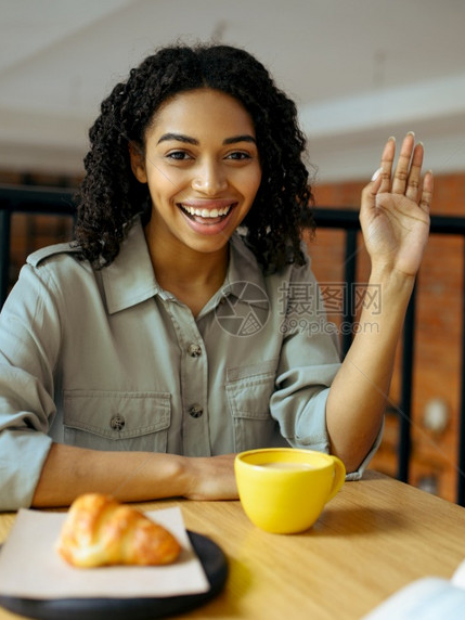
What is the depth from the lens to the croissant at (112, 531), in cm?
55.6
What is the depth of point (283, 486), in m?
0.68
